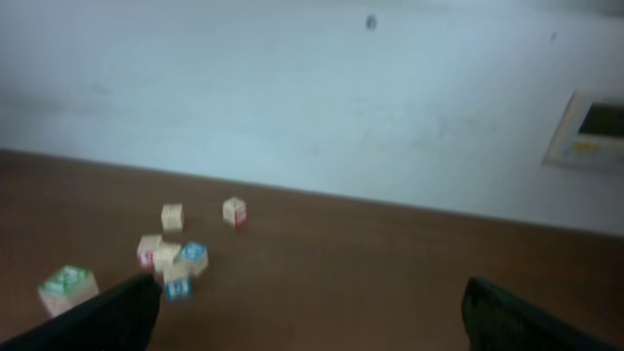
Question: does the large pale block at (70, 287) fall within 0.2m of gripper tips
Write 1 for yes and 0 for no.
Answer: 0

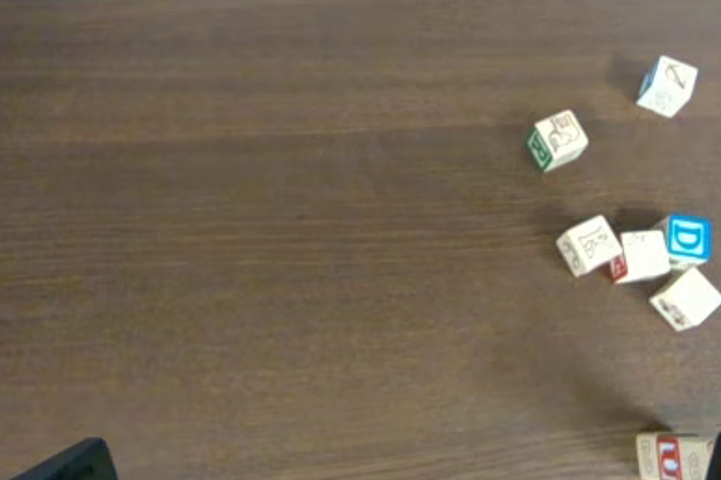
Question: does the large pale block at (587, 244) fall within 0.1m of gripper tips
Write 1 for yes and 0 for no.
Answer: 0

